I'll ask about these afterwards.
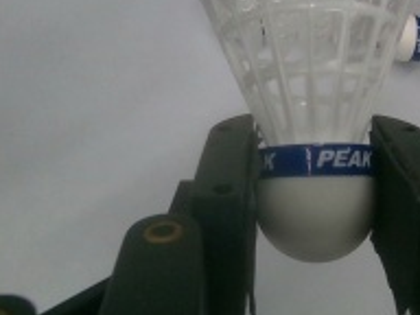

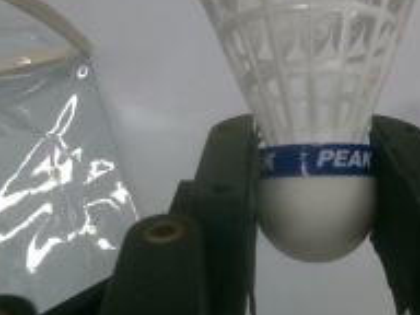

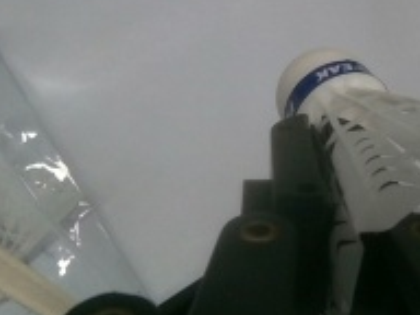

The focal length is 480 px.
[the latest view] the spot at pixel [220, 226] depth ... 0.356m.
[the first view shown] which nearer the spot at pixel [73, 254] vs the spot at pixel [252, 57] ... The spot at pixel [252, 57].
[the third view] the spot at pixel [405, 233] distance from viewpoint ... 0.070m.
